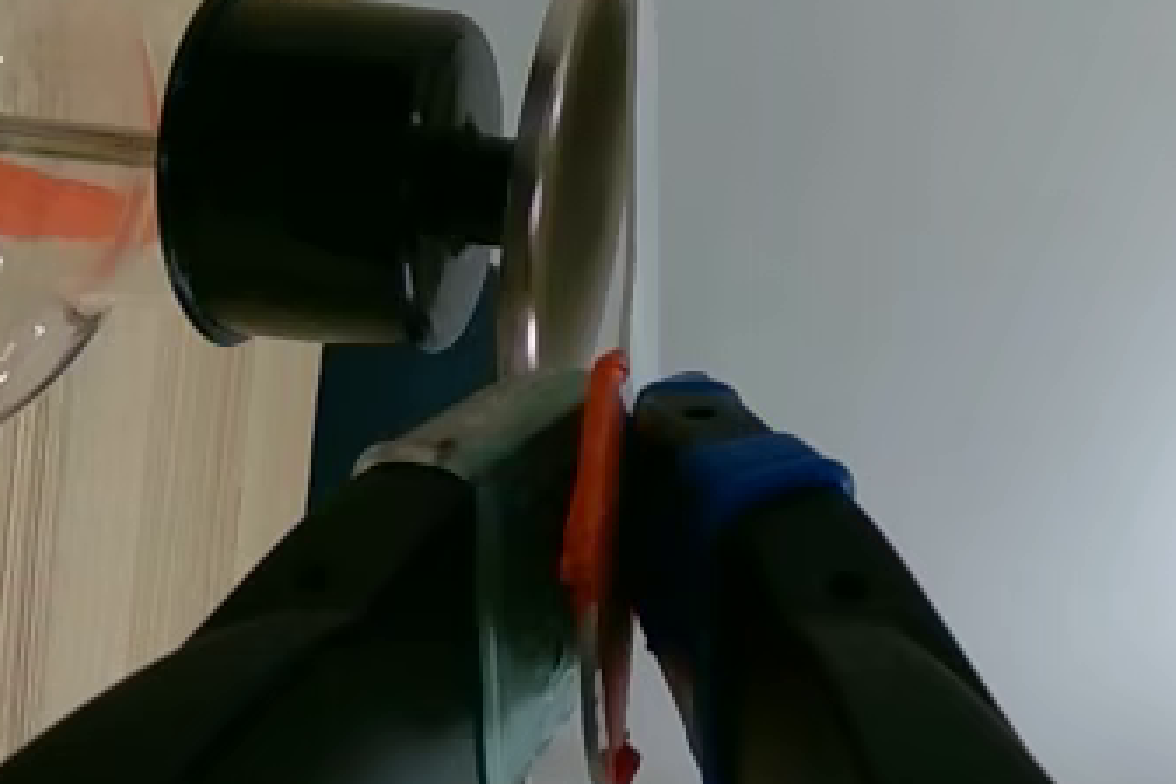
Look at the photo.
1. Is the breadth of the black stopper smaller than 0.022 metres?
no
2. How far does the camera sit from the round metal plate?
0.137 metres, roughly.
